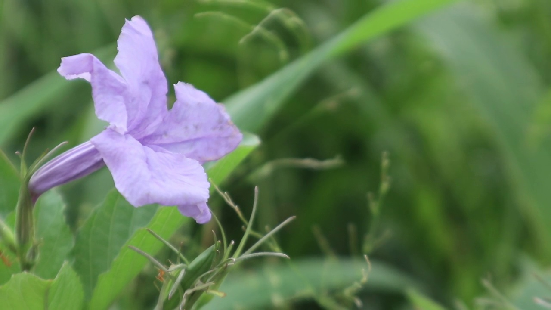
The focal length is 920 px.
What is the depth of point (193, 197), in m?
0.195
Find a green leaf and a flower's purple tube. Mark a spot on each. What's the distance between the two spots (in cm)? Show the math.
Green leaf: at (162, 228), depth ≈ 23.2 cm
Flower's purple tube: at (66, 168), depth ≈ 21.8 cm
Gap in the image plane ≈ 2.6 cm
Depth gap = 23.2 − 21.8 = 1.4 cm
Total distance = √(gap in the image plane² + depth gap²) = √(2.6² + 1.4²) = 3.0 cm
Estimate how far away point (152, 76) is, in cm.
21.2
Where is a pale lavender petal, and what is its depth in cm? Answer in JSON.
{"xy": [142, 76], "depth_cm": 20.9}
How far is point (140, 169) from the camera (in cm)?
19.1
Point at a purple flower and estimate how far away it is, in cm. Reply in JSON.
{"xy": [144, 130], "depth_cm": 21.3}
